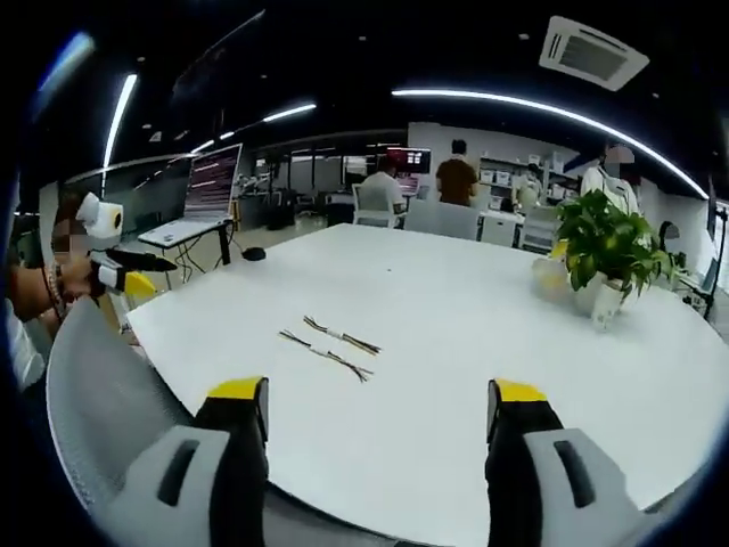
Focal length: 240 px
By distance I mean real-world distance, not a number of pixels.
The vector from point <256, 255> to point <460, 113> has a length of 5512 mm.
Between point <545, 344> and point <556, 291>, the distance is 253 mm.
In camera coordinates, point <556, 291> has a depth of 525 mm.
In this image, the depth of point <256, 255> is roughly 752 mm.
In camera coordinates, point <545, 344> has a depth of 367 mm.
The range from the camera to point <374, 225> is 2641 mm.
Seen from the camera, point <460, 113> lies at a depth of 4197 mm.
Out of point <532, 397> and point <567, 207>, closest to the camera is point <532, 397>.
